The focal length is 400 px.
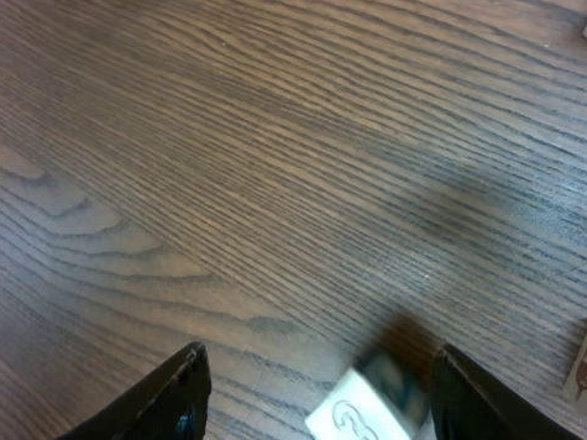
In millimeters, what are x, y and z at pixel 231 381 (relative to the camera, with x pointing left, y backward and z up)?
(29, -193, -77)

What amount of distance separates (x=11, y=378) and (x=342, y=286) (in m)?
0.226

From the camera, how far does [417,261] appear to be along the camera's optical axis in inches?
6.25

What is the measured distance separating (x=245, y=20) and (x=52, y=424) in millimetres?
252

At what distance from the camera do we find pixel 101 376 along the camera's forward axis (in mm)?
227

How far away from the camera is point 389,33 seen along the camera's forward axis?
0.544 feet

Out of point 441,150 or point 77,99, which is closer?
point 441,150

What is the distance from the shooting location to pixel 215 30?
202 millimetres

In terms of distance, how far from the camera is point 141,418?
6.3 cm

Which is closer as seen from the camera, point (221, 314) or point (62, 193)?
point (221, 314)

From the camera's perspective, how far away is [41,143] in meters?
0.254

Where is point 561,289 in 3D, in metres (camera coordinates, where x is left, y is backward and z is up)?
(-0.096, -0.137, -0.025)

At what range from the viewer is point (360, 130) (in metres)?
0.170

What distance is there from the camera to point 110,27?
23.2 cm

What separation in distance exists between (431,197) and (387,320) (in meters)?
0.054

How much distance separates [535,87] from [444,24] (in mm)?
44

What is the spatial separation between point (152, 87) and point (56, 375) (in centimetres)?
17.6

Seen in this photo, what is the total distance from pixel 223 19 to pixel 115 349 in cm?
18.3

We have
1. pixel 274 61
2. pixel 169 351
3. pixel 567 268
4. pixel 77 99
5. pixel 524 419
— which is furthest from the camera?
pixel 77 99

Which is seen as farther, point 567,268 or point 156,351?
point 156,351

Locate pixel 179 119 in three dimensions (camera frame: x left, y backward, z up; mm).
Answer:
(58, -210, 52)

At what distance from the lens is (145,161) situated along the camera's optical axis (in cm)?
21.9

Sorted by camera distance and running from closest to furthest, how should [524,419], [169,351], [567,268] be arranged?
[524,419], [567,268], [169,351]
